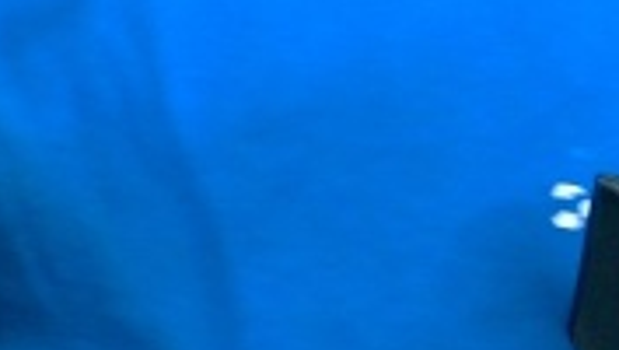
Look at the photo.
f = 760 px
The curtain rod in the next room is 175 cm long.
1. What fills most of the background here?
A bright blue surface that looks like fabric fills most of the view.
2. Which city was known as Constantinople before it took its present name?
Istanbul was formerly known as Constantinople.
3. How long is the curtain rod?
175 cm.
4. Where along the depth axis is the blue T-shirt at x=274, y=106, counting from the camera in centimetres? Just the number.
10.3
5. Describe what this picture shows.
A blurry close-up of bright blue, cloth-like material with soft folds on the left, small white marks near the right side, and part of a dark object at the right edge.
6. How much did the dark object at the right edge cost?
I can't tell its price from the photo.
